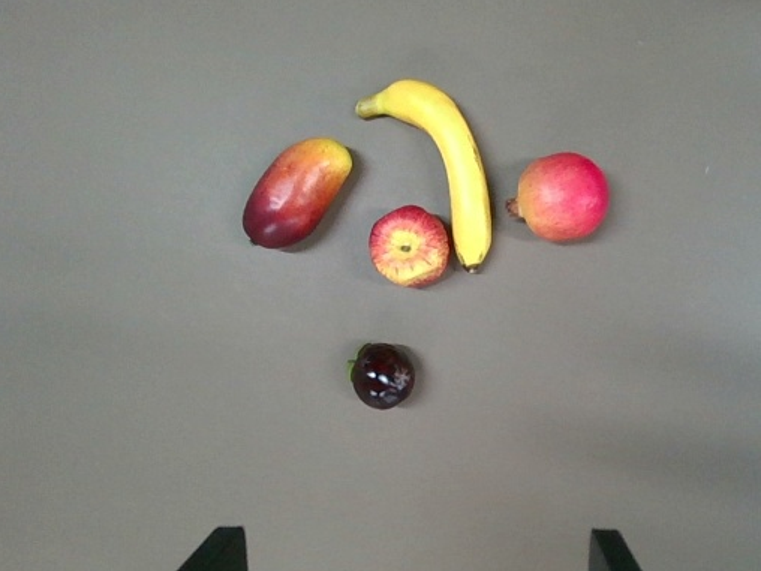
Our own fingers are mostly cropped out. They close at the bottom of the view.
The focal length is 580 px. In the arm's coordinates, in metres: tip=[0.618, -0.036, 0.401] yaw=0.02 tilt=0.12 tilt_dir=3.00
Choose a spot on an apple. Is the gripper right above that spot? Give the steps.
Apple: at (408, 239)
Where the gripper would land: (492, 373)
Error right in the image ≈ -0.067 m
Error up in the image ≈ 0.126 m
Image right, in the arm's axes = (cos(yaw), sin(yaw)) = (cos(0.02), sin(0.02)) = (1.000, 0.020)
Image up, in the arm's axes = (-sin(yaw), cos(yaw)) = (-0.020, 1.000)
Move = error right × image right + error up × image up = -0.067 × (1.000, 0.020) + 0.126 × (-0.020, 1.000) = (-0.070, 0.125) m
Goal = tip + move = (0.618, -0.036) + (-0.070, 0.125) = (0.548, 0.089) m
Length of the move = √((-0.070)² + 0.125²) = 0.143 m
Lined up (within 0.02 m)? 0.143 ≥ 0.02, so no
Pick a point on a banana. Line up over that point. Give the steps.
Banana: at (417, 104)
Where the gripper would land: (492, 373)
Error right in the image ≈ -0.061 m
Error up in the image ≈ 0.248 m
Image right, in the arm's axes = (cos(yaw), sin(yaw)) = (cos(0.02), sin(0.02)) = (1.000, 0.020)
Image up, in the arm's axes = (-sin(yaw), cos(yaw)) = (-0.020, 1.000)
Move = error right × image right + error up × image up = -0.061 × (1.000, 0.020) + 0.248 × (-0.020, 1.000) = (-0.066, 0.247) m
Goal = tip + move = (0.618, -0.036) + (-0.066, 0.247) = (0.552, 0.211) m
Length of the move = √((-0.066)² + 0.247²) = 0.256 m
Lined up before moving (within 0.02 m)? 0.256 ≥ 0.02, so no
